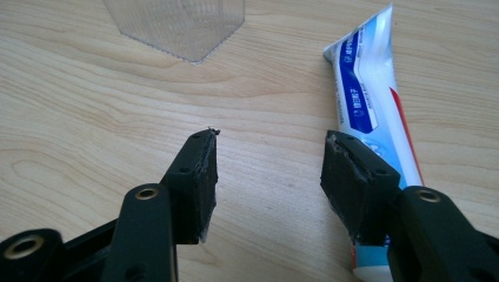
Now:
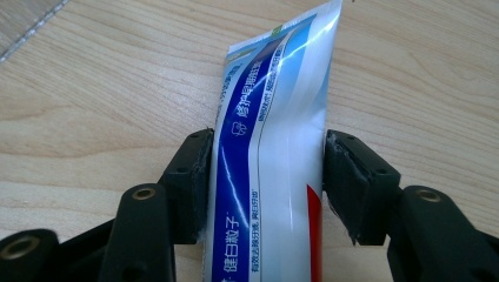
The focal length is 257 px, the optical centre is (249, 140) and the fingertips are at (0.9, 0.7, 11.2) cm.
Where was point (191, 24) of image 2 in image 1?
[299, 39]
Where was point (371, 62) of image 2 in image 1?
[416, 52]
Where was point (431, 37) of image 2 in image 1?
[454, 37]
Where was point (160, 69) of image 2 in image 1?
[286, 59]
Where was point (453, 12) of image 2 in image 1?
[467, 24]
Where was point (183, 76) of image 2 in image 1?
[300, 62]
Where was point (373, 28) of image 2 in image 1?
[413, 35]
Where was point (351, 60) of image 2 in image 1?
[402, 51]
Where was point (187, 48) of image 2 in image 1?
[299, 49]
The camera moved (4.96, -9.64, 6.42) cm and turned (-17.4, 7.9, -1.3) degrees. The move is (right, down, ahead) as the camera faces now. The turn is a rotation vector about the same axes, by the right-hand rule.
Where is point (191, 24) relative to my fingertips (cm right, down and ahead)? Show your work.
Match in image 1: (299, 39)
Lens distortion: small
Without the rotation = (299, 39) rotated by (17.4, -7.9, 1.3) degrees = (272, -63)
Shift in y = -63 − 24 = -87 px
Pixels from centre = -63 − 140 = -203 px
Depth = (focal length × move down − pixels from centre × move ahead) ÷ shift = (257 × (-9.64) − (-203) × 6.42) ÷ (-87) = (-2477.48 − (-1303.26)) ÷ (-87) = -1174.22 ÷ (-87) = 13.5 cm
Right of the camera = (x − centre x) × depth ÷ focal length = (191 − 249) × 13.5 ÷ 257 = -3.0 cm
Down from the camera = (y − centre y) × depth ÷ focal length = (24 − 140) × 13.5 ÷ 257 = -6.1 cm
From the fingertips = (right, down, depth) − fingertips = (-3.0, -6.1, 13.5) − (0.9, 0.7, 11.2) = (-3.9, -6.8, 2.3) cm
Is that point where the fingertips would close? no
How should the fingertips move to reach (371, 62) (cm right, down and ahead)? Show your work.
Match in image 1: (416, 52)
Lens distortion: small
Without the rotation = (416, 52) rotated by (17.4, -7.9, 1.3) degrees = (394, -32)
Shift in y = -32 − 62 = -94 px
Pixels from centre = -32 − 140 = -172 px
Depth = (focal length × move down − pixels from centre × move ahead) ÷ shift = (257 × (-9.64) − (-172) × 6.42) ÷ (-94) = (-2477.48 − (-1104.24)) ÷ (-94) = -1373.24 ÷ (-94) = 14.6 cm
Right of the camera = (x − centre x) × depth ÷ focal length = (371 − 249) × 14.6 ÷ 257 = 6.9 cm
Down from the camera = (y − centre y) × depth ÷ focal length = (62 − 140) × 14.6 ÷ 257 = -4.4 cm
From the fingertips = (right, down, depth) − fingertips = (6.9, -4.4, 14.6) − (0.9, 0.7, 11.2) = (6.0, -5.1, 3.4) cm
Is that point where the fingertips would close? no
